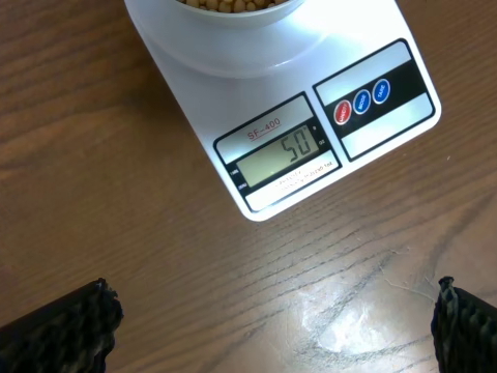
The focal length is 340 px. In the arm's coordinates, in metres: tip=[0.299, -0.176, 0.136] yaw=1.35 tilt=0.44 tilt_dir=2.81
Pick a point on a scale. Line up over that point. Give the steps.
Scale: at (304, 93)
Where the gripper would land: (267, 230)
Offset right in the picture ≈ 0.023 m
Offset up in the picture ≈ 0.090 m
Picture right, in the arm's axes = (cos(yaw), sin(yaw)) = (cos(1.35), sin(1.35)) = (0.219, 0.976)
Picture up, in the arm's axes = (-sin(yaw), cos(yaw)) = (-0.976, 0.219)
Move = offset right * picture right + offset up * picture up = 0.023 * (0.219, 0.976) + 0.090 * (-0.976, 0.219) = (-0.083, 0.042) m
Goal = tip + move = (0.299, -0.176) + (-0.083, 0.042) = (0.216, -0.134) m
Length of the move = sqrt((-0.083)^2 + 0.042^2) = 0.093 m
Lined up already (within 0.02 m)? 0.093 >= 0.02, so no
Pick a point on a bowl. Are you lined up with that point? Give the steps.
Bowl: at (250, 20)
Where the gripper would land: (267, 230)
Offset right in the picture ≈ -0.011 m
Offset up in the picture ≈ 0.117 m
Picture right, in the arm's axes = (cos(yaw), sin(yaw)) = (cos(1.35), sin(1.35)) = (0.219, 0.976)
Picture up, in the arm's axes = (-sin(yaw), cos(yaw)) = (-0.976, 0.219)
Move = offset right * picture right + offset up * picture up = -0.011 * (0.219, 0.976) + 0.117 * (-0.976, 0.219) = (-0.117, 0.015) m
Goal = tip + move = (0.299, -0.176) + (-0.117, 0.015) = (0.182, -0.161) m
Length of the move = sqrt((-0.117)^2 + 0.015^2) = 0.118 m
Lined up (within 0.02 m)? 0.118 >= 0.02, so no
